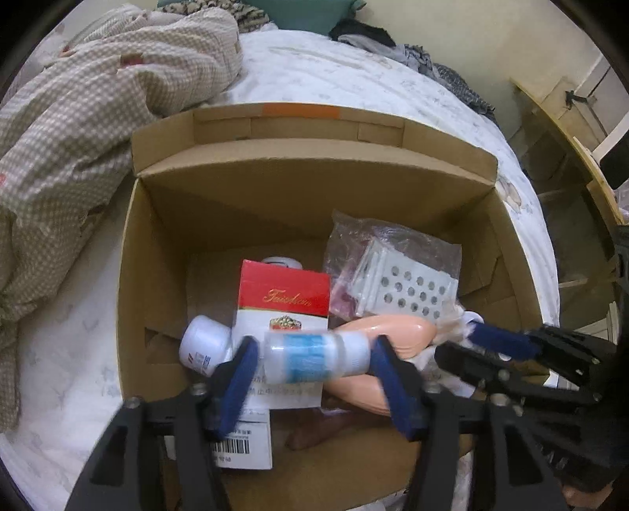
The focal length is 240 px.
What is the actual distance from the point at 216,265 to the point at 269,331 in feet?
0.321

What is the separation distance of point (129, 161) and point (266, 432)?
23.3cm

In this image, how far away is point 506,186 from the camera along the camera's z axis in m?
0.333

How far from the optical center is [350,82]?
0.379 m

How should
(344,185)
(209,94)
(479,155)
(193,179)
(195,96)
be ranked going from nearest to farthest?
(193,179), (344,185), (479,155), (195,96), (209,94)

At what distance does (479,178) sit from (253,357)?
0.229 meters

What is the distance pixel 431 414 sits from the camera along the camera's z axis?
2.52 inches

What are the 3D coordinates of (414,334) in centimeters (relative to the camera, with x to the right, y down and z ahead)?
(6.7, 3.9, 15.2)

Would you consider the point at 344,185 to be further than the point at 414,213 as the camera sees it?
No

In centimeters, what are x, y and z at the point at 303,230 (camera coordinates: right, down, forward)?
(-1.0, -3.8, 19.8)

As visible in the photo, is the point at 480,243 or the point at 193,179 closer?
the point at 193,179

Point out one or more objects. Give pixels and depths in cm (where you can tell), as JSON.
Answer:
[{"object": "blue label", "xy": [315, 362], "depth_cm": 11.6}, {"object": "bagged white perforated plate", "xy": [401, 283], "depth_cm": 17.2}, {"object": "open cardboard box", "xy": [315, 165], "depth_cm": 13.1}, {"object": "checked quilt", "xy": [79, 98]}, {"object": "red-and-white carton", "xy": [285, 303], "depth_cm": 14.1}]

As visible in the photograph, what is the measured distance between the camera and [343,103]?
330mm

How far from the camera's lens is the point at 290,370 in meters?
0.113

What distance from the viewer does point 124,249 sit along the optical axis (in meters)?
0.088

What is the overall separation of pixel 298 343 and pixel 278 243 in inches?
4.51

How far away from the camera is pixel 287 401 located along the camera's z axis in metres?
0.129

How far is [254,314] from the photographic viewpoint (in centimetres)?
13.1
